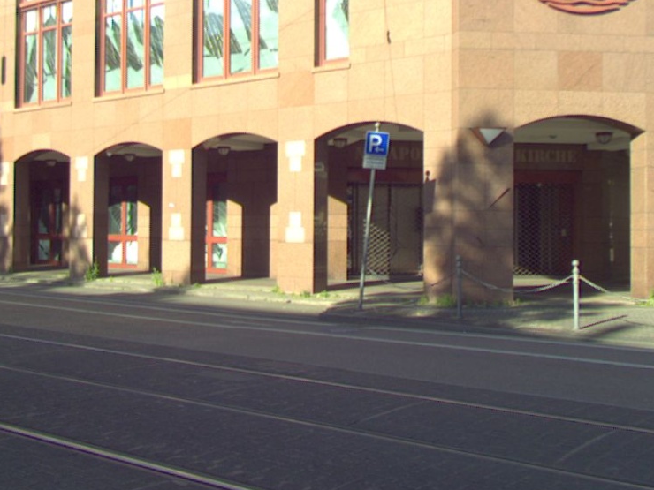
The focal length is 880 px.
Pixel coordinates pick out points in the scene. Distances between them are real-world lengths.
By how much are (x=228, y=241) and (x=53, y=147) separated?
5.68 m

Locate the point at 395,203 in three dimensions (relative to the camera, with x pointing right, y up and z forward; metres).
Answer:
(1.92, 1.18, 25.62)

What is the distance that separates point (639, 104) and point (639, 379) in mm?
7844

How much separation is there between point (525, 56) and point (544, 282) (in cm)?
1041

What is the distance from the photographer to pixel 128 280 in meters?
27.6

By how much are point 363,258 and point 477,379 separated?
46.0 ft

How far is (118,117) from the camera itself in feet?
76.0

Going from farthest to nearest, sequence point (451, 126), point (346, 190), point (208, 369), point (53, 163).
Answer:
point (53, 163) → point (346, 190) → point (451, 126) → point (208, 369)

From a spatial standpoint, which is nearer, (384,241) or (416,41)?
(416,41)

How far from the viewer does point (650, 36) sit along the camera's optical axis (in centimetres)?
1798

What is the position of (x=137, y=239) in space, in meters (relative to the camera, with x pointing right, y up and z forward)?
(-5.88, 0.14, 26.82)

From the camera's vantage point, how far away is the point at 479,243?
1727 centimetres

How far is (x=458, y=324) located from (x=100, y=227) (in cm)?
1107

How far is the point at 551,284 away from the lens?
2646 cm

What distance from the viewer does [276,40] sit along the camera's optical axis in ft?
64.9

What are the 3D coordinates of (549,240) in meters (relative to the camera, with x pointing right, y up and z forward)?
(6.32, 0.14, 26.39)

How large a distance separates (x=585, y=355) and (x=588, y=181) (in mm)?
11325

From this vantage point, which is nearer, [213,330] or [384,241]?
[213,330]

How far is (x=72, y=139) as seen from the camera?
24.0m

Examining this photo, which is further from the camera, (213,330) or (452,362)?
(213,330)

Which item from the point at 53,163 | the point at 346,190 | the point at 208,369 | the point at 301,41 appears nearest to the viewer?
the point at 208,369

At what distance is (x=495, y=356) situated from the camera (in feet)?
47.3

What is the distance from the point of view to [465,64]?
56.5ft
